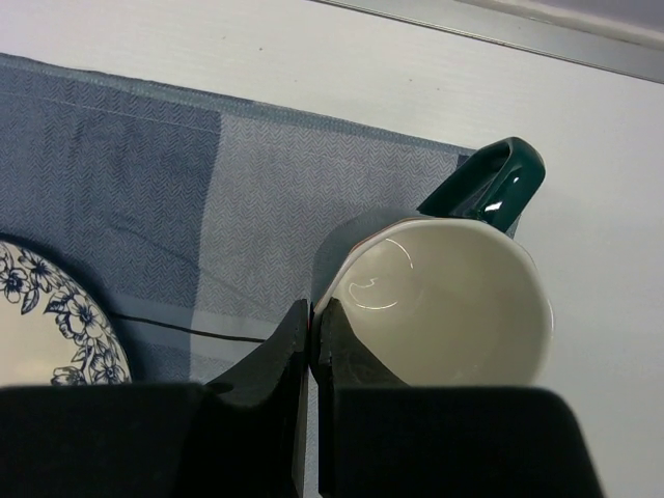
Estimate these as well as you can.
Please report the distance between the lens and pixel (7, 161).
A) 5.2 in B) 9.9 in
B
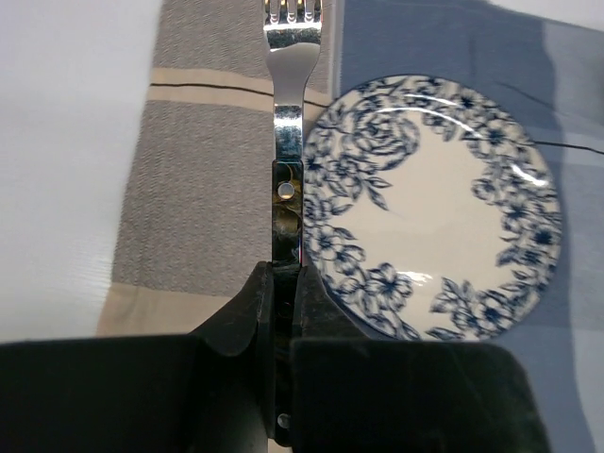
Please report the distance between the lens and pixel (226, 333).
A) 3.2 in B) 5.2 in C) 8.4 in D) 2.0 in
A
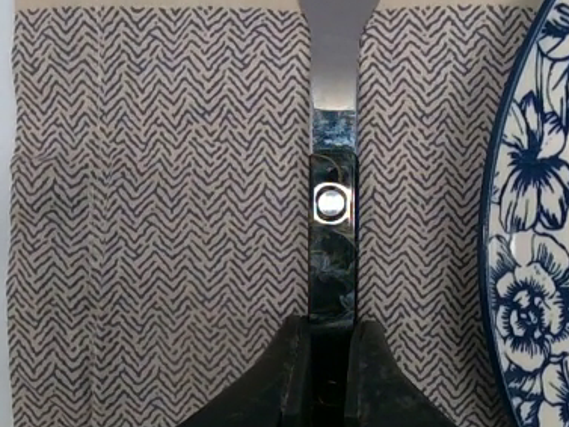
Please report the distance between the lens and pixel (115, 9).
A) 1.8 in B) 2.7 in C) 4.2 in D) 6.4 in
D
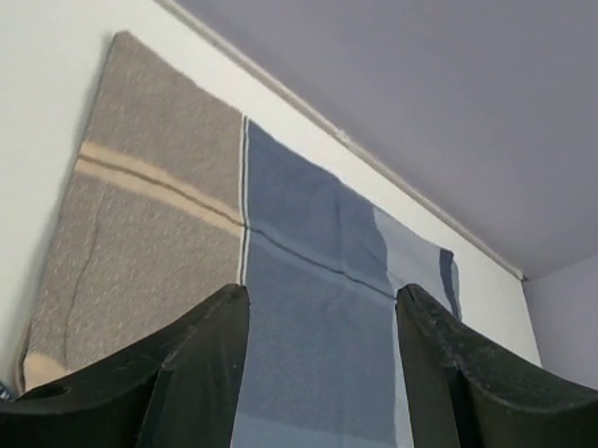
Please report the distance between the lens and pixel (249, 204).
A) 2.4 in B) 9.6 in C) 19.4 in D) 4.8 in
C
